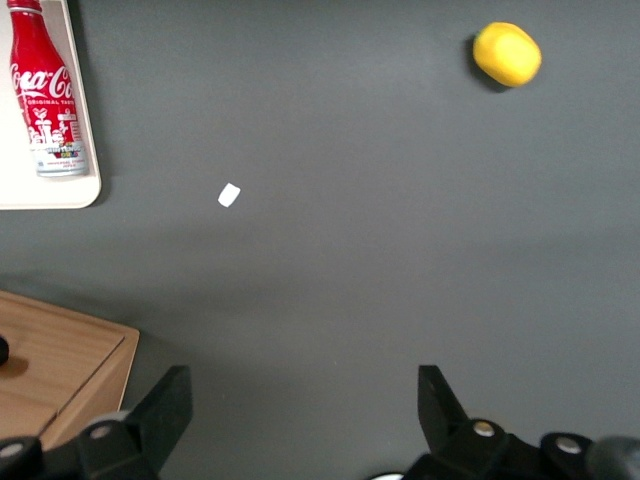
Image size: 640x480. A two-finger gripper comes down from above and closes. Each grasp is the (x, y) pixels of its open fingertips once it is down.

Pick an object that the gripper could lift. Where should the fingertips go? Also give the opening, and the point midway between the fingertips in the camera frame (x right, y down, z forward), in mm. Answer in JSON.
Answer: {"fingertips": [[482, 86], [522, 25]], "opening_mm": 76, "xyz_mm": [206, -214, 444]}

